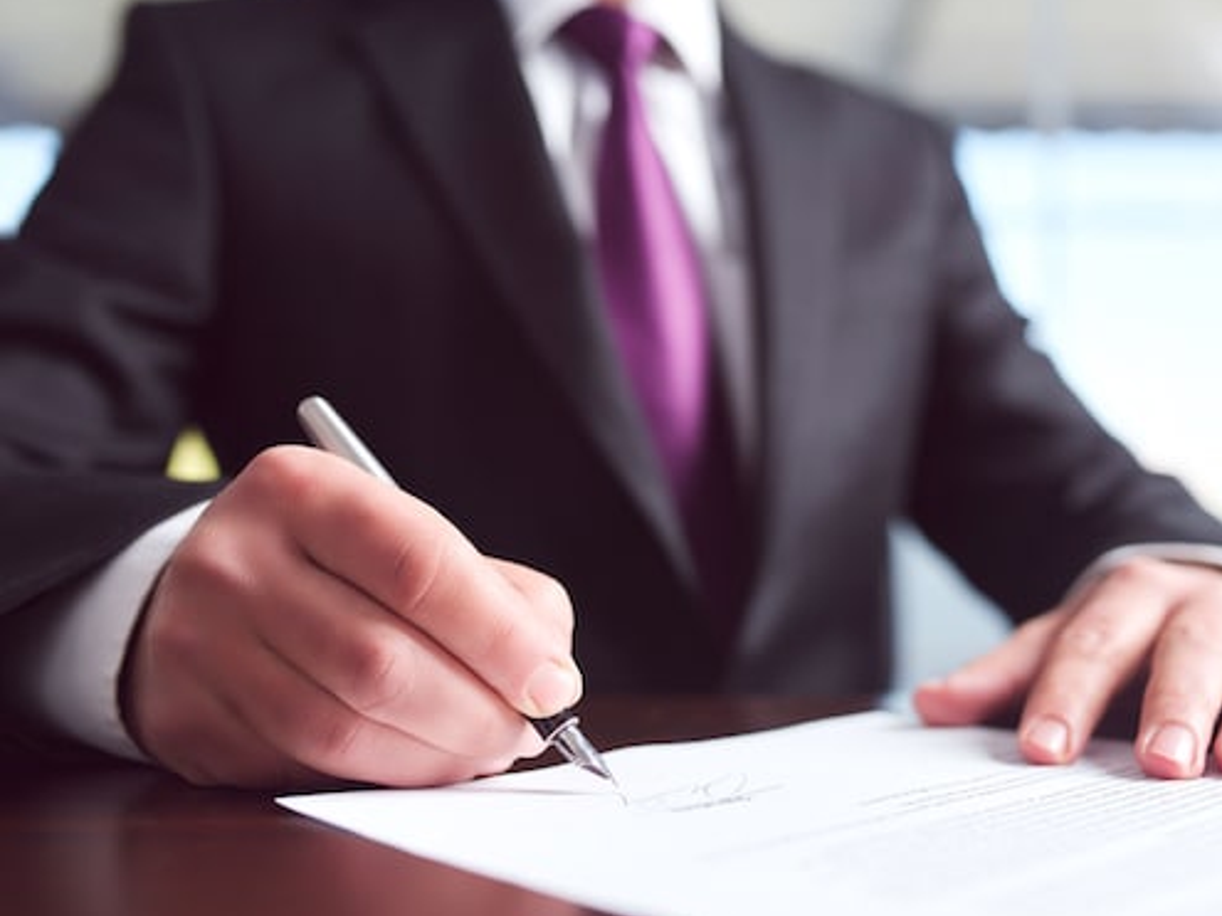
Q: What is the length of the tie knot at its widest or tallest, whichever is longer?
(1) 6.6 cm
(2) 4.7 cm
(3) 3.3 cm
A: 2
